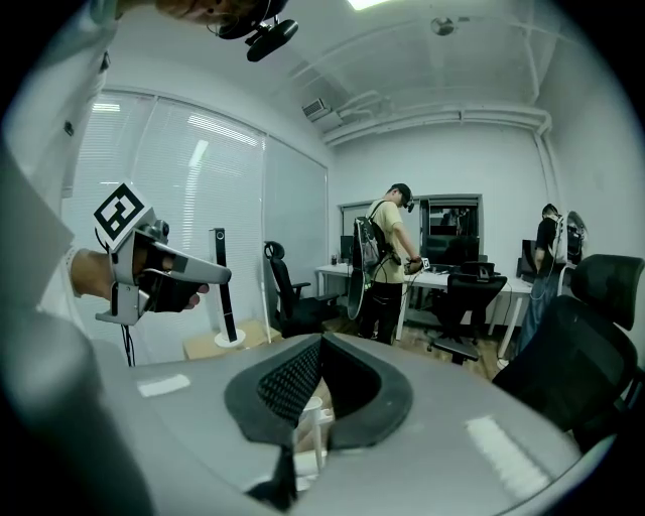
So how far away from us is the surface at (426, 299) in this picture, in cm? The camera is 202.3cm from the surface at (426, 299).
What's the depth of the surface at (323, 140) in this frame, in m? The depth is 2.182m.
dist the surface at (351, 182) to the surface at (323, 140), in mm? Around 872mm, point to point.
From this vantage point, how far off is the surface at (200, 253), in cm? I'd estimate 107.1cm.
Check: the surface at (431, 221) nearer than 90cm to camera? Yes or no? no
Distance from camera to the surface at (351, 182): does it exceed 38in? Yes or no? yes
